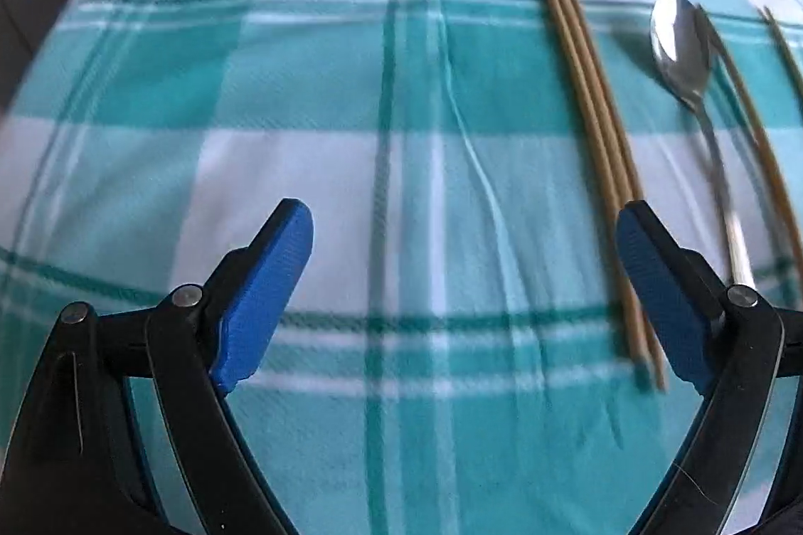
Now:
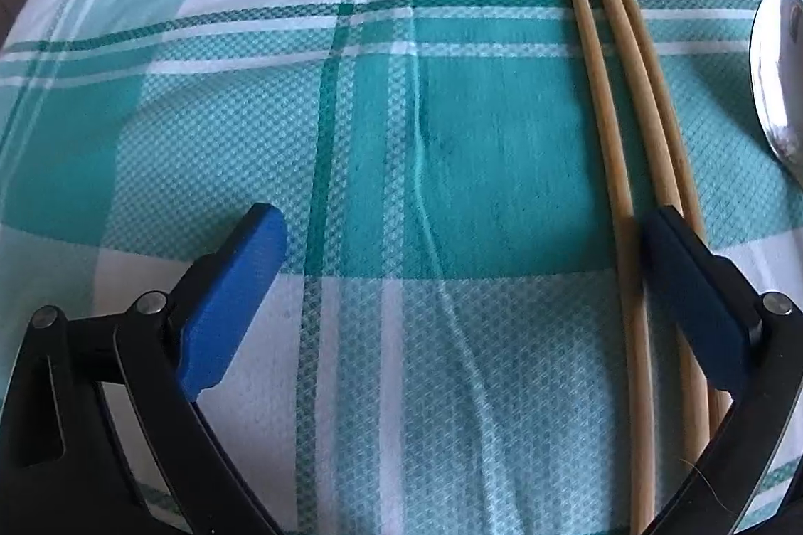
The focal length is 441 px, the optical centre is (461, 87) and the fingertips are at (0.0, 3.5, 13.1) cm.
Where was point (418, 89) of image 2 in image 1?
[445, 37]
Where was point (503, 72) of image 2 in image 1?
[497, 33]
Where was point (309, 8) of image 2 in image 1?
out of view
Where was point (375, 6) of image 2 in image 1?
out of view
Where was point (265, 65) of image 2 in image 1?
[341, 19]
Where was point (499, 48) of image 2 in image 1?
[494, 20]
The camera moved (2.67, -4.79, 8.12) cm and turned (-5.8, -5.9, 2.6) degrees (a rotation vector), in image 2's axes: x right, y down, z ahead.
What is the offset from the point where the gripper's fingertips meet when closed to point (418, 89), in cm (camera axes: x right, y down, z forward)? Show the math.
Match in image 1: (445, 37)
Lens distortion: small
Without the rotation = (445, 37) rotated by (5.8, 5.9, -2.6) degrees = (487, -9)
Parallax in y = -9 - 89 = -98 px
Pixels from centre = -9 - 87 = -96 px
Depth = (focal length * move down - pixels from centre * move ahead) / parallax = (441 * (-4.79) - (-96) * 8.12) / (-98) = (-2112.39 - (-779.52)) / (-98) = -1332.87 / (-98) = 13.6 cm
Right of the camera = (x - centre x) * depth / focal length = (418 - 461) * 13.6 / 441 = -1.3 cm
Down from the camera = (y - centre y) * depth / focal length = (89 - 87) * 13.6 / 441 = 0.1 cm
From the fingertips = (right, down, depth) - fingertips = (-1.3, 0.1, 13.6) - (0.0, 3.5, 13.1) = (-1.3, -3.4, 0.5) cm
Between the fingers? no
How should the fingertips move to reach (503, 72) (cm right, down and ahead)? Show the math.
Match in image 1: (497, 33)
Lens distortion: small
Without the rotation = (497, 33) rotated by (5.8, 5.9, -2.6) degrees = (541, -17)
Parallax in y = -17 - 72 = -89 px
Pixels from centre = -17 - 87 = -104 px
Depth = (focal length * move down - pixels from centre * move ahead) / parallax = (441 * (-4.79) - (-104) * 8.12) / (-89) = (-2112.39 - (-844.48)) / (-89) = -1267.91 / (-89) = 14.2 cm
Right of the camera = (x - centre x) * depth / focal length = (503 - 461) * 14.2 / 441 = 1.4 cm
Down from the camera = (y - centre y) * depth / focal length = (72 - 87) * 14.2 / 441 = -0.5 cm
From the fingertips = (right, down, depth) - fingertips = (1.4, -0.5, 14.2) - (0.0, 3.5, 13.1) = (1.4, -4.0, 1.1) cm
Between the fingers? no
